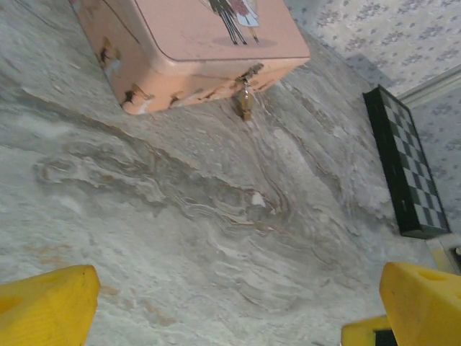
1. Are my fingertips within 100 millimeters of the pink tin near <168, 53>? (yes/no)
no
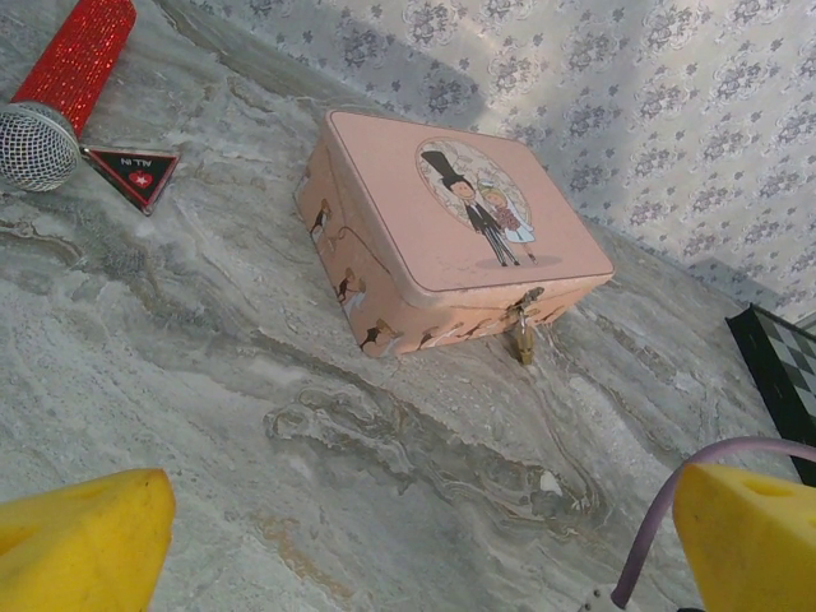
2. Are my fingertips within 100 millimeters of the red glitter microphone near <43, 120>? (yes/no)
no
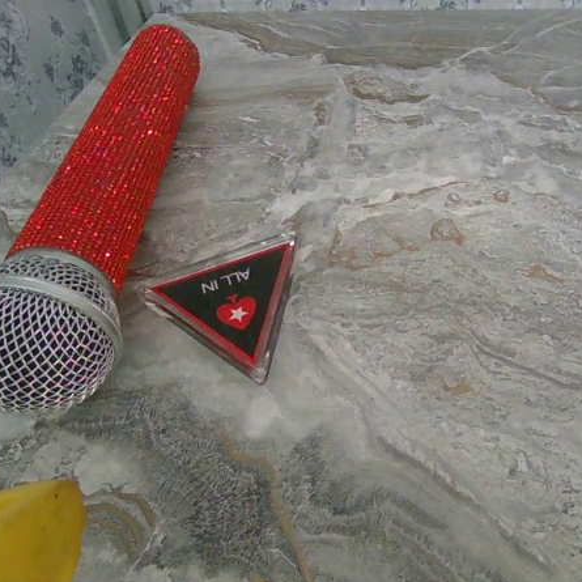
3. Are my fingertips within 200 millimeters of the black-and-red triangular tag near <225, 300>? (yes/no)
yes
